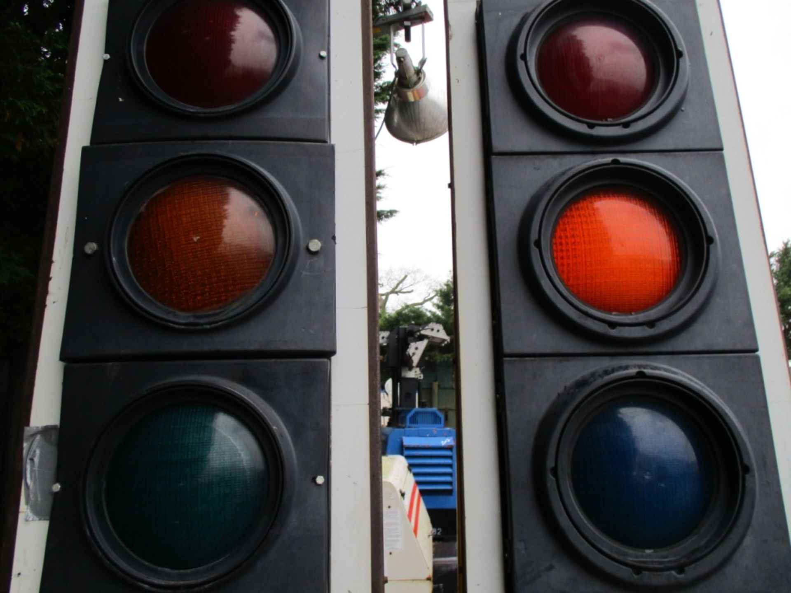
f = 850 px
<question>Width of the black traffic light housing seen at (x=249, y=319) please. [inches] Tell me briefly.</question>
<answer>I'd put it at 14.1in.</answer>
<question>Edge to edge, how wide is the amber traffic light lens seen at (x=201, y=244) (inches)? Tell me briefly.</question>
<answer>The amber traffic light lens seen at (x=201, y=244): about 7.9in.</answer>
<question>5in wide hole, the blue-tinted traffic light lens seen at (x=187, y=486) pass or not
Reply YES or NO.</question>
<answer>NO</answer>
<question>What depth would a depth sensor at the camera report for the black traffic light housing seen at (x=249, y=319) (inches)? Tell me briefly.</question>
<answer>Its depth is about 44.7in.</answer>
